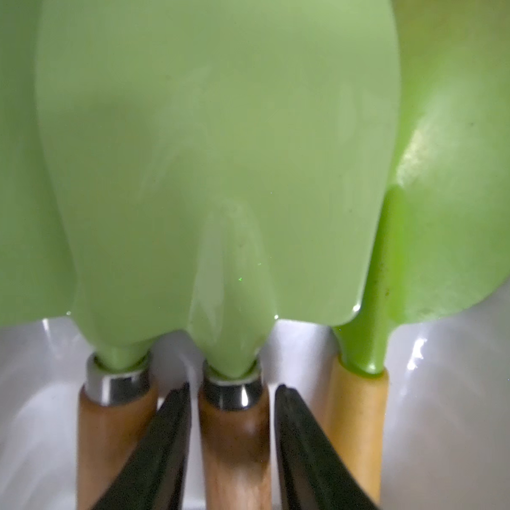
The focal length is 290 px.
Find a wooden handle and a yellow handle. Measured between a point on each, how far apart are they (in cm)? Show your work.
Wooden handle: at (235, 432), depth ≈ 7.8 cm
Yellow handle: at (357, 394), depth ≈ 8.5 cm
Offset across the image ≈ 3.7 cm
Depth offset = 8.5 − 7.8 = 0.7 cm
Distance = √(offset across the image² + depth offset²) = √(3.7² + 0.7²) = 3.8 cm
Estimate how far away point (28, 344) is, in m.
0.09
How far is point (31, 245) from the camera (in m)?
0.07
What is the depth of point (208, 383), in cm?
8.0
